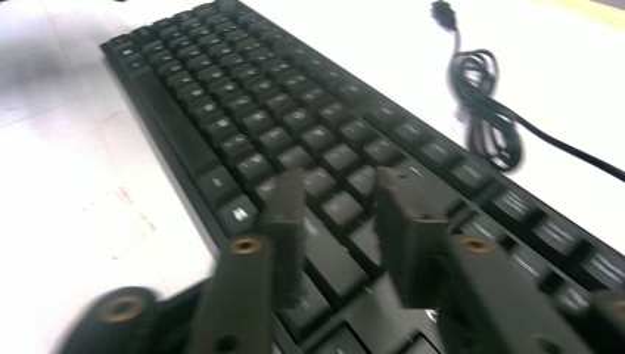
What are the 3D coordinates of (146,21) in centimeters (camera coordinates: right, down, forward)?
(-16.5, -15.5, 31.7)

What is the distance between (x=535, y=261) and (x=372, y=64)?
0.597 feet

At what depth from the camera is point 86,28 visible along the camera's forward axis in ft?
1.025

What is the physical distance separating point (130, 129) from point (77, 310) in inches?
4.75

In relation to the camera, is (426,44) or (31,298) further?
(426,44)

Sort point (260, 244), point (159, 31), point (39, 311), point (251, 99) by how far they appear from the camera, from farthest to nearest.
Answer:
point (159, 31), point (251, 99), point (39, 311), point (260, 244)

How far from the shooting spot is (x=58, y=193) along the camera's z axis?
0.184m

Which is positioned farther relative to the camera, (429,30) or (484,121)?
(429,30)

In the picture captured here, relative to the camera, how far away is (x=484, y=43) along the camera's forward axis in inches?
10.51

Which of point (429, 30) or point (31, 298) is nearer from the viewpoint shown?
point (31, 298)

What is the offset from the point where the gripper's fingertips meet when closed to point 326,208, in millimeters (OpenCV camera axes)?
(-2, 8, 32)

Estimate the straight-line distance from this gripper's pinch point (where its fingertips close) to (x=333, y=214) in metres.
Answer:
0.031

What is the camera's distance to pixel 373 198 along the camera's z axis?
0.479ft

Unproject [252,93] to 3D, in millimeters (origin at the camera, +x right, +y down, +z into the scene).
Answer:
(-37, -52, 203)

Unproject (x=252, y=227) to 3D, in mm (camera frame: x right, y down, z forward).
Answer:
(-26, 22, 140)

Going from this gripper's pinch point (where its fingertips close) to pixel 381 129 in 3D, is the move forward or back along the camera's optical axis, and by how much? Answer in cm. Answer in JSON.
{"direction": "forward", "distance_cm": 6.5}

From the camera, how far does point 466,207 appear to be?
142 mm

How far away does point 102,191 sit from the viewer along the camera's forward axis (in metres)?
0.184

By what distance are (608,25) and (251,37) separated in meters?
0.310

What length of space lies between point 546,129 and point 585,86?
64mm

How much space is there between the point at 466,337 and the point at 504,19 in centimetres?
32.2

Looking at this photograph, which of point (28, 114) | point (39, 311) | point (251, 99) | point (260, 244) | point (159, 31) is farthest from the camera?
point (159, 31)

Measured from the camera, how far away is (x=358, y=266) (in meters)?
0.128

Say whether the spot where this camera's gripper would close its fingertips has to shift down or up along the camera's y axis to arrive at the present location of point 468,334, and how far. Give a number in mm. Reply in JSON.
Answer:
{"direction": "down", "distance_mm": 24}

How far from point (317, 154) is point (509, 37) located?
0.223 m

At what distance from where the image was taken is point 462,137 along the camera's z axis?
7.81 inches

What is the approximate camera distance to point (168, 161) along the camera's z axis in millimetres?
178
